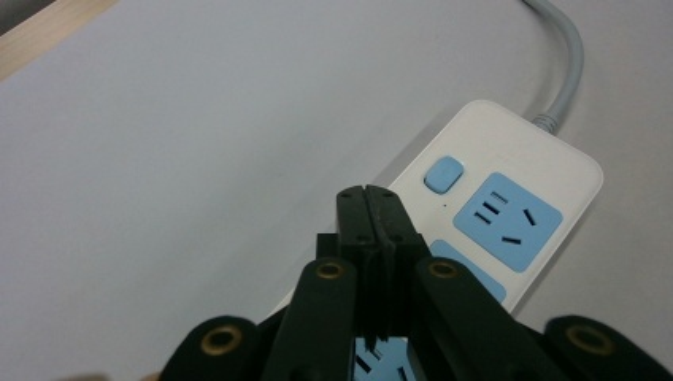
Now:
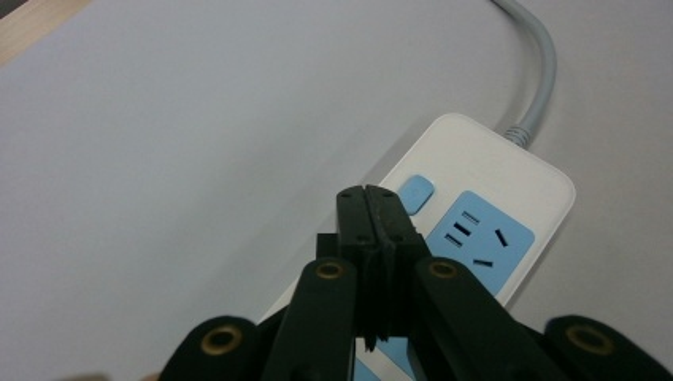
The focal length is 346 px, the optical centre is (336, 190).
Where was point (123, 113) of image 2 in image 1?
[160, 98]
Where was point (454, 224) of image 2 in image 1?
[483, 203]
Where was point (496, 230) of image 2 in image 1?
[524, 210]
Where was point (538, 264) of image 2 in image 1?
[564, 248]
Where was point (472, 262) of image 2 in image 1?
[500, 240]
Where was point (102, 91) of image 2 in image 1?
[140, 77]
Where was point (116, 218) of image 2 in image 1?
[153, 195]
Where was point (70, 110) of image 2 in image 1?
[110, 94]
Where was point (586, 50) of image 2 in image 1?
[613, 44]
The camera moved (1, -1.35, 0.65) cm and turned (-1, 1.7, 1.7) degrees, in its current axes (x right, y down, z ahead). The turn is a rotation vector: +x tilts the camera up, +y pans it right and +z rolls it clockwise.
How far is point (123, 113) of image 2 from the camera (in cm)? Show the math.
In image 1: (160, 98)
Lens distortion: small
With the camera's turn undone = (160, 98) rotated by (1, -1.7, -1.7) degrees = (143, 96)
Disparity in x = 143 - 123 = 20 px
Pixels from centre = 143 - 336 = -193 px
Depth = (focal length · move right - pixels from centre · move ahead) / disparity = (346 · 1 - (-193) · 0.65) / 20 = (346 - (-125.45)) / 20 = 471.45 / 20 = 23.6 cm
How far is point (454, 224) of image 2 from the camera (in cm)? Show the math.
In image 1: (483, 203)
Lens distortion: small
With the camera's turn undone = (483, 203) rotated by (1, -1.7, -1.7) degrees = (471, 193)
Disparity in y = 193 - 224 = -31 px
Pixels from centre = 193 - 190 = 3 px
Depth = (focal length · move down - pixels from centre · move ahead) / disparity = (346 · (-1.35) - 3 · 0.65) / (-31) = (-467.1 - 1.95) / (-31) = -469.05 / (-31) = 15.1 cm
